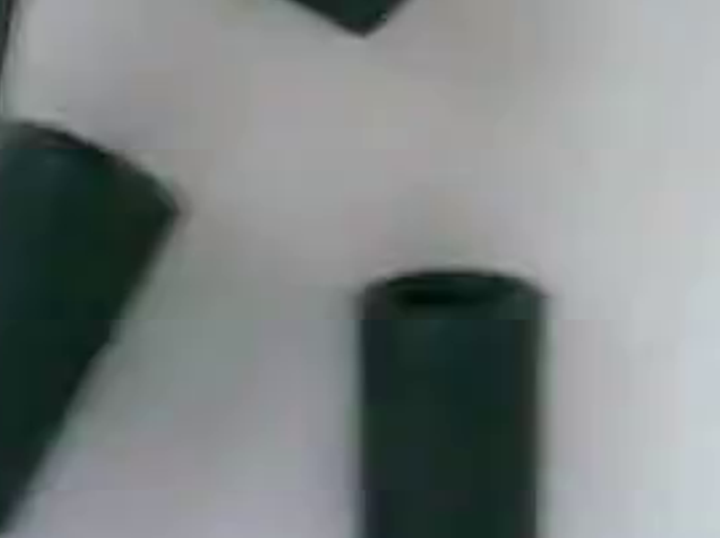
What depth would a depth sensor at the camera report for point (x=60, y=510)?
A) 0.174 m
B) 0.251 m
B) 0.251 m
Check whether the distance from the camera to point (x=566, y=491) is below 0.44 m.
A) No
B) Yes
B) Yes
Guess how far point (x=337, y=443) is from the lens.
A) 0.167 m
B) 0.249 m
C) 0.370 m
B) 0.249 m
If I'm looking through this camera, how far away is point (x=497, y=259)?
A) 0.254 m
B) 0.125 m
A) 0.254 m
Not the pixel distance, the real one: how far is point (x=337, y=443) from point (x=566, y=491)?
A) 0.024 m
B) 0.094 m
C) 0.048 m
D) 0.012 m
C) 0.048 m
